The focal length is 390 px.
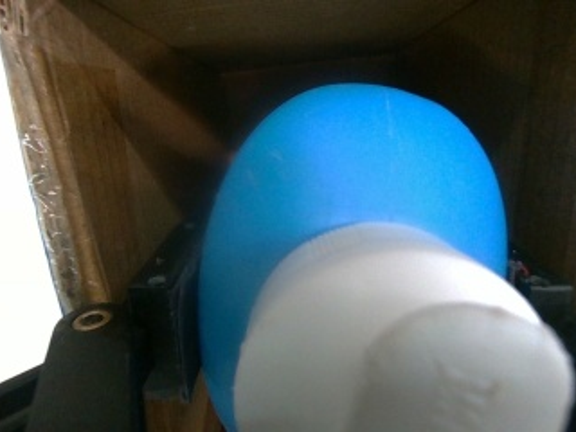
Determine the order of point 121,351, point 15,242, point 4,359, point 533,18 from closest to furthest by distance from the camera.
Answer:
1. point 121,351
2. point 533,18
3. point 15,242
4. point 4,359

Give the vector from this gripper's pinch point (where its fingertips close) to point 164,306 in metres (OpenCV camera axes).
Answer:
(-0.032, 0.009, -0.043)

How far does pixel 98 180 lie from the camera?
6.6 cm

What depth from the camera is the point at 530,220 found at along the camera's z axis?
0.258ft

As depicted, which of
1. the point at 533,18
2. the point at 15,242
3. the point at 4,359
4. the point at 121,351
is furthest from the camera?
the point at 4,359

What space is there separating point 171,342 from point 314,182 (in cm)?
3.9

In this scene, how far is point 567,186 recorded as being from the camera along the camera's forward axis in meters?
0.076

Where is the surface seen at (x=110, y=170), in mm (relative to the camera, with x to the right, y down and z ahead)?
(-32, -8, 70)

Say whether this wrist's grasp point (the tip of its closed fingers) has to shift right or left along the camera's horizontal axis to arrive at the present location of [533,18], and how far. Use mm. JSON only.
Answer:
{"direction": "right", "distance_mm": 44}

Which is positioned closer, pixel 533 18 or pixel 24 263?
pixel 533 18

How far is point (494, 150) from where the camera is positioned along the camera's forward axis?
91mm

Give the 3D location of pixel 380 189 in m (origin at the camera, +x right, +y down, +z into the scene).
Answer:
(0.017, -0.005, 0.070)

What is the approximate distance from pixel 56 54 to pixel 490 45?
0.292 feet

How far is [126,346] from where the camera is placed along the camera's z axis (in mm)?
63

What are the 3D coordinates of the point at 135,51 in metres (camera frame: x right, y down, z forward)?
(-0.032, -0.035, 0.082)

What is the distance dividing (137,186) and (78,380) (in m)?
0.039

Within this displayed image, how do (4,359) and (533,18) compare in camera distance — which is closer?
(533,18)

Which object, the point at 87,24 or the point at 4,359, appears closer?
the point at 87,24

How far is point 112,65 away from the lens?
7.2cm

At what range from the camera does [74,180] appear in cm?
5.9

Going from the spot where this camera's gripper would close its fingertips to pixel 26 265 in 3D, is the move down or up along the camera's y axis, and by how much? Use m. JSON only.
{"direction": "down", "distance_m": 0.026}

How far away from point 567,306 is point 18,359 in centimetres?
33.8

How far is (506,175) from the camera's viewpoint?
87 millimetres

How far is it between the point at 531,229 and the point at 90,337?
85mm

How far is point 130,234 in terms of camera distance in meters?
0.077

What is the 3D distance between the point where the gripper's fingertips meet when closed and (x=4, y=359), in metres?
0.292
